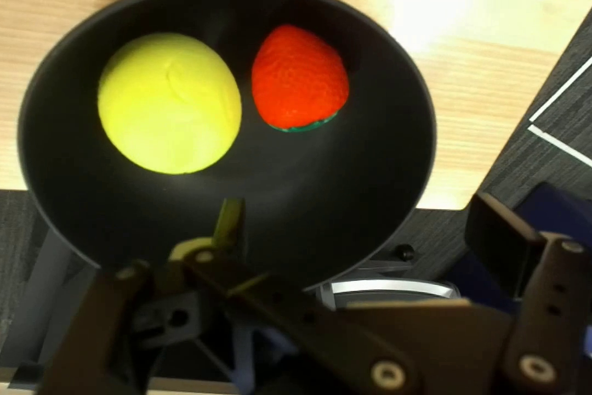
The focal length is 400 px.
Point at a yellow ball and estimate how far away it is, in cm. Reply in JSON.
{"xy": [170, 103], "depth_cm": 14.5}
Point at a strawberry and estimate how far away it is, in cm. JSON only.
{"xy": [299, 79], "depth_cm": 16.9}
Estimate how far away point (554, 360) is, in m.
0.069
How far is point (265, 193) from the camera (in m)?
0.255
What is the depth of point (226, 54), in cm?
19.6
